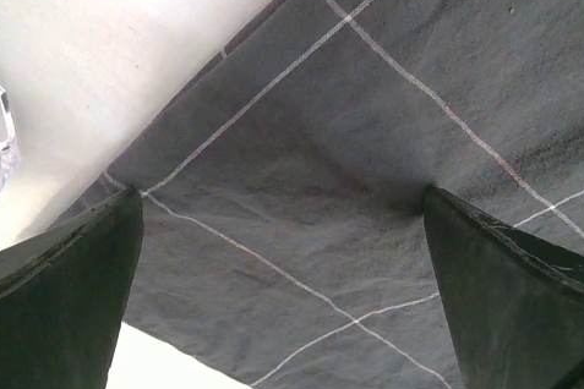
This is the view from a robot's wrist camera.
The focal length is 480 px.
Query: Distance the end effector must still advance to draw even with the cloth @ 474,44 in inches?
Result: 0.4 inches.
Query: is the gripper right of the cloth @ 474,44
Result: No.
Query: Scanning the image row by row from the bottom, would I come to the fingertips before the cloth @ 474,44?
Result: Yes.
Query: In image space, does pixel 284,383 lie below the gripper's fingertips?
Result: Yes.
